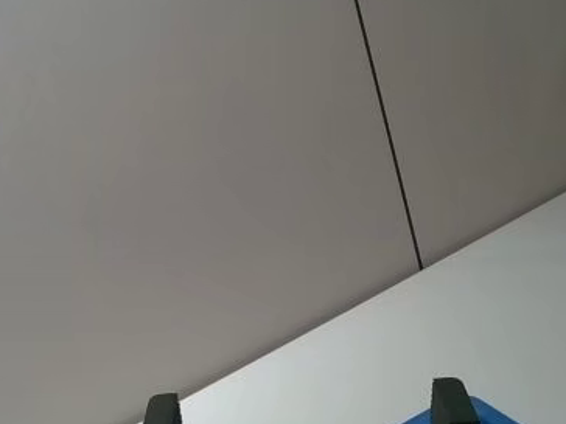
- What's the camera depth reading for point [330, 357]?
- Approx. 54.3 cm
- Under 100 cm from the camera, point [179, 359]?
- Yes
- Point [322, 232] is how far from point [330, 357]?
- Approx. 12.0 cm
